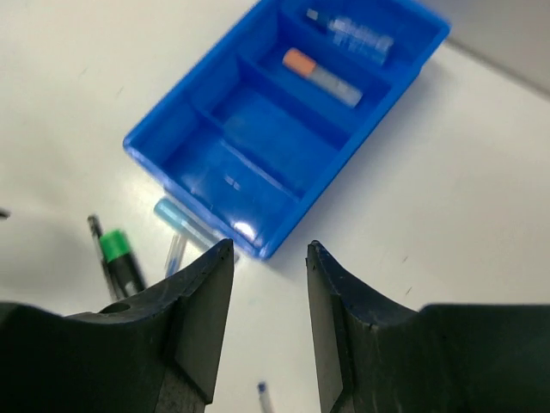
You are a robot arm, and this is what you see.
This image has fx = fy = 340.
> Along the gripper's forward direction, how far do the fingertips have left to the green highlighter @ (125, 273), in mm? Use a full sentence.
Along the gripper's pointing direction, the green highlighter @ (125, 273) lies ahead of the fingertips by 109 millimetres.
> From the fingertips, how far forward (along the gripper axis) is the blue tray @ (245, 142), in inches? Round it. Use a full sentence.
The approach-axis offset between the TCP and the blue tray @ (245, 142) is 10 inches.
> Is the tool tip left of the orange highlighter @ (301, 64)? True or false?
true
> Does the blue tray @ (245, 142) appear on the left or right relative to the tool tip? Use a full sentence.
From the hand's current position, the blue tray @ (245, 142) is to the left.
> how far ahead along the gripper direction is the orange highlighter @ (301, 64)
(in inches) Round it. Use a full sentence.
The axial distance from the jaws to the orange highlighter @ (301, 64) is 14 inches.
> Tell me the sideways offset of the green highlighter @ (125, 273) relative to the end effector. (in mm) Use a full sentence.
Taken left-right from the claw, the green highlighter @ (125, 273) is located 180 millimetres to the left.
